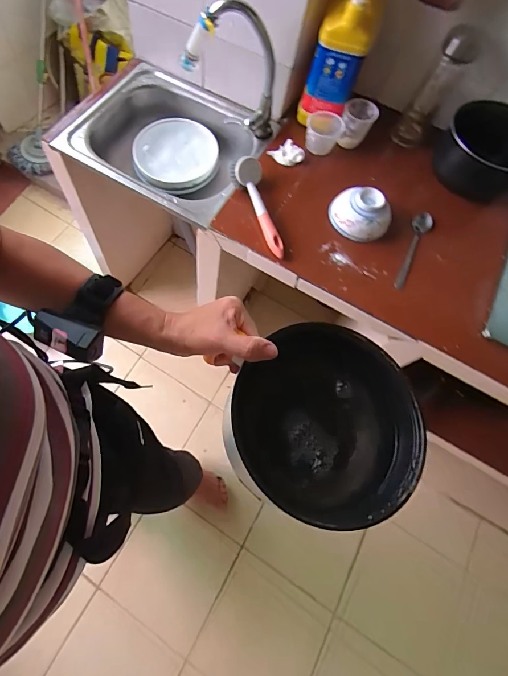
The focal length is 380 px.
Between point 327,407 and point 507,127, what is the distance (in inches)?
27.38

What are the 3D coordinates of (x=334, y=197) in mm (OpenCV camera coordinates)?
(150, -275, 708)

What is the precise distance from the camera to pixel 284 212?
2.335 ft

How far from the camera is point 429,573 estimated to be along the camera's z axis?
1.370 metres

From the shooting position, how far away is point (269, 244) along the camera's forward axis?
2.150 feet

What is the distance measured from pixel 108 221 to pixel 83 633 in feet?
3.890

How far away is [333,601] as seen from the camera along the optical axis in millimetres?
1223

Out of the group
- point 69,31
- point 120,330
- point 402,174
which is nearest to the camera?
point 120,330

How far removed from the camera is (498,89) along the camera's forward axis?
69.3cm

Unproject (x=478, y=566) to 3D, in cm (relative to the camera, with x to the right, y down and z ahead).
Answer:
(67.5, 67.8, 135.7)

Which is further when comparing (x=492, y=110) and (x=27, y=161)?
(x=27, y=161)

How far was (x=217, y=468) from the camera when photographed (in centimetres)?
128.5

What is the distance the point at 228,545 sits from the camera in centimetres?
125.0

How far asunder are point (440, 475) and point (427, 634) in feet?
1.481

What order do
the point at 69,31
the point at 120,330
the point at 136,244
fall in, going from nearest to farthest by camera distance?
1. the point at 120,330
2. the point at 136,244
3. the point at 69,31

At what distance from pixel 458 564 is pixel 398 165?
123.7 centimetres

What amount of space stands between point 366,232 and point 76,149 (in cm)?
61.8

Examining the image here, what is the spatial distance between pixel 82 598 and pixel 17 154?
1.716 meters

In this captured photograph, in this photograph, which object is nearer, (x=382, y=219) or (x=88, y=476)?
(x=88, y=476)

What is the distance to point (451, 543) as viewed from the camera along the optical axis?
137.5cm

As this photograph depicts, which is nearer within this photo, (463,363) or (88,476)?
(88,476)

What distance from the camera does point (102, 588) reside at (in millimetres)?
1159

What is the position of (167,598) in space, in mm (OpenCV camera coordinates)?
(-264, 743, 1193)
